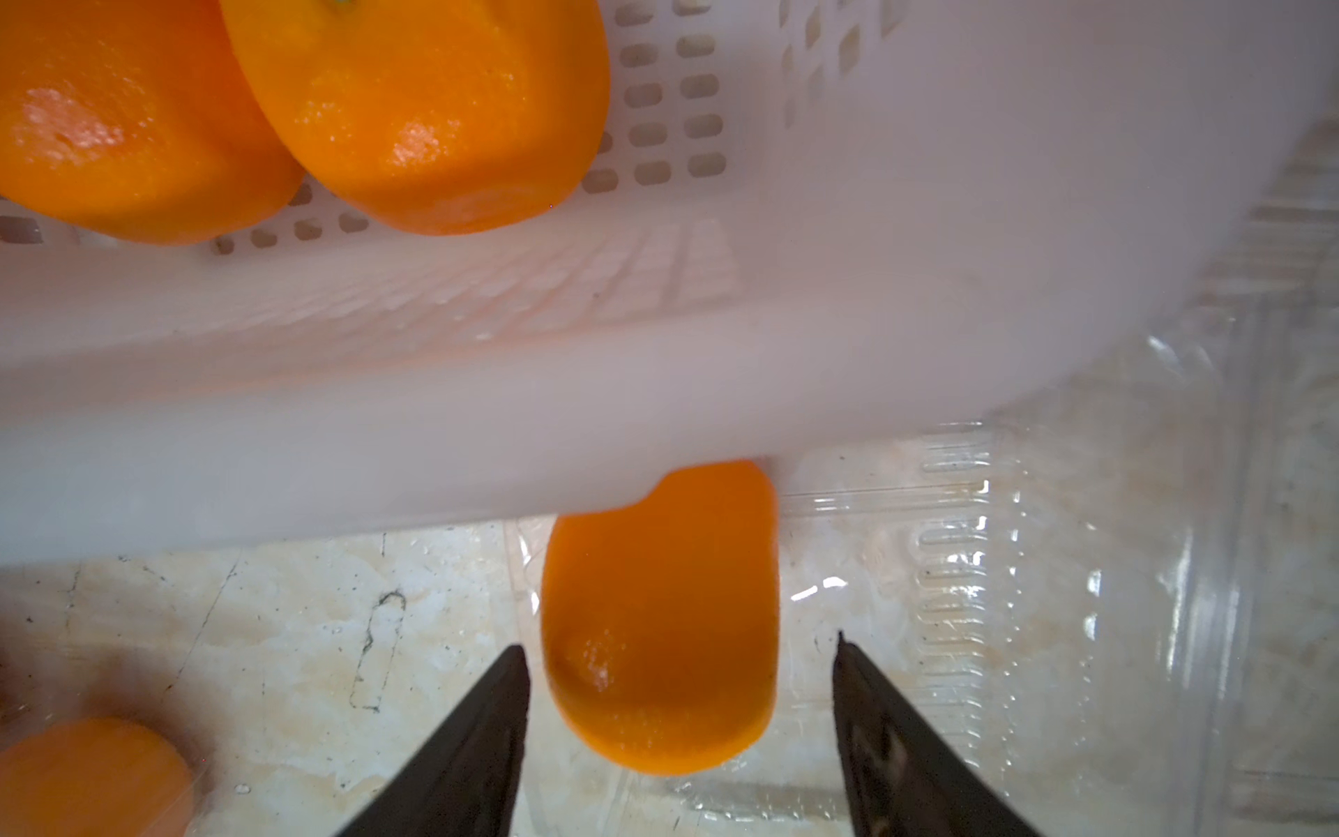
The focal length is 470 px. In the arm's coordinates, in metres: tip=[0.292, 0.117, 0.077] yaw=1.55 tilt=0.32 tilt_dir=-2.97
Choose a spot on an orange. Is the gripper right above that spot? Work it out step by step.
Orange: at (657, 588)
Going straight down, the gripper lands at: (679, 642)
Gap right in the picture ≈ -0.005 m
Gap up in the picture ≈ 0.010 m
Picture right, in the arm's axes = (cos(yaw), sin(yaw)) = (cos(1.55), sin(1.55)) = (0.021, 1.000)
Picture up, in the arm's axes = (-sin(yaw), cos(yaw)) = (-1.000, 0.021)
Move = gap right * picture right + gap up * picture up = -0.005 * (0.021, 1.000) + 0.010 * (-1.000, 0.021) = (-0.010, -0.005) m
Target = tip + move = (0.292, 0.117) + (-0.010, -0.005) = (0.282, 0.112) m
Distance to move = sqrt((-0.010)^2 + (-0.005)^2) = 0.011 m
Lined up (within 0.02 m)? 0.011 < 0.02, so yes
